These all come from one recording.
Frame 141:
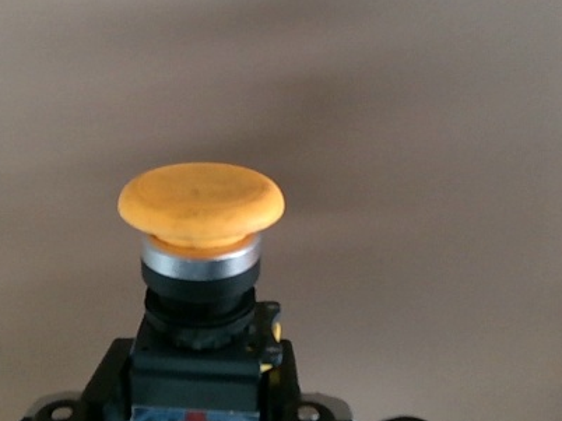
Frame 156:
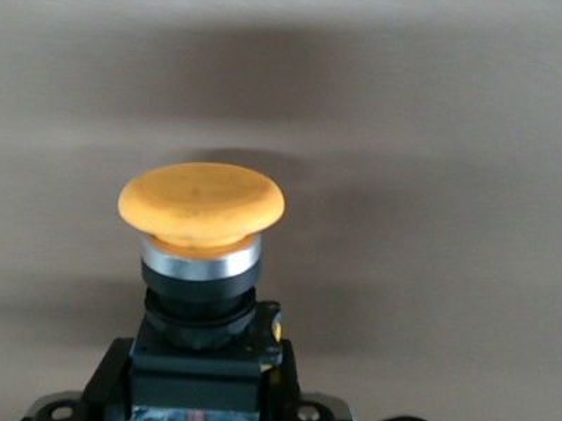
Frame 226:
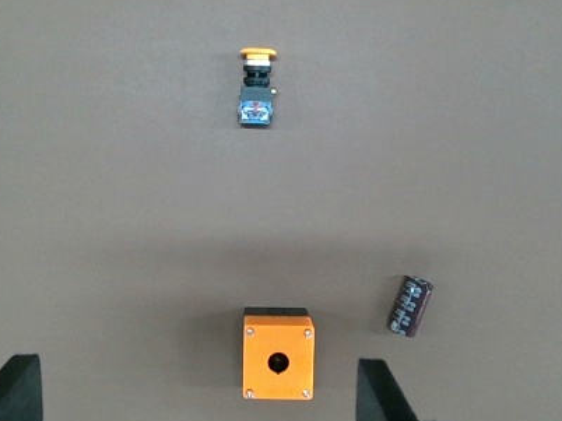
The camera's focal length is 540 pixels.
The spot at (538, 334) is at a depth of 25.4 inches.
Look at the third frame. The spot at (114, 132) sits 23.0 inches from the camera.
